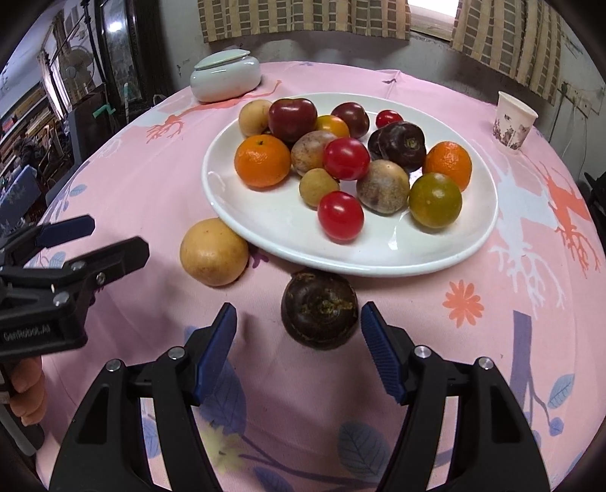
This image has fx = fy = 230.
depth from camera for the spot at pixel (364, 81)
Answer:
Approx. 34.7 centimeters.
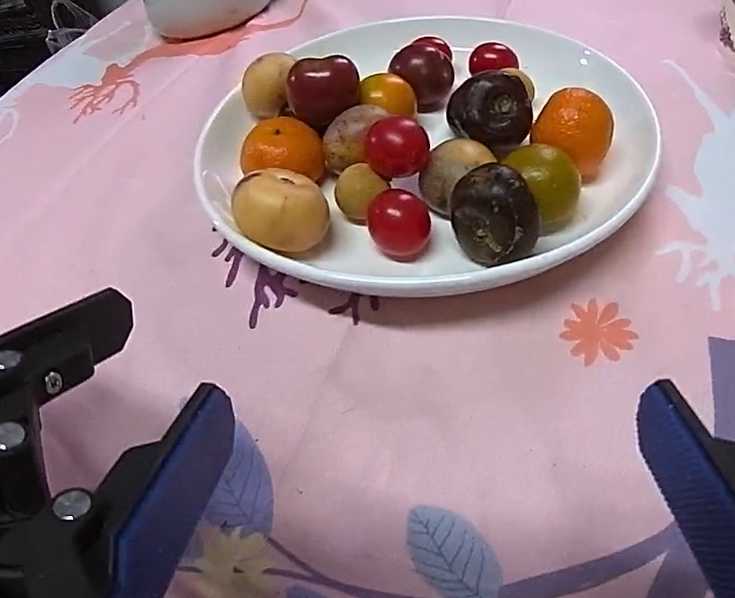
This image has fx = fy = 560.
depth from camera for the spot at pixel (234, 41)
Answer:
Approx. 44.7 centimeters.
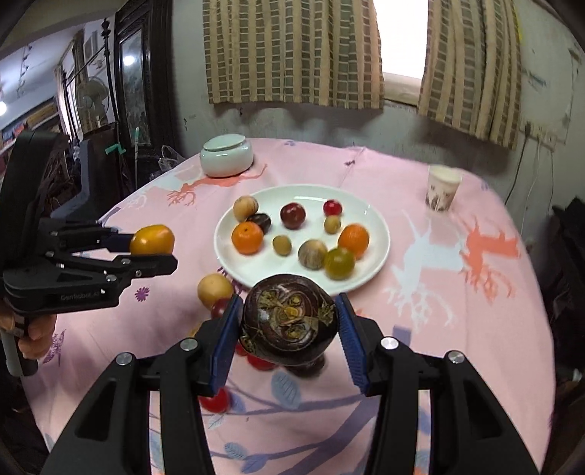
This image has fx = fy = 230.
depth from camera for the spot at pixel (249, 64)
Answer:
Approx. 91.8 centimeters.
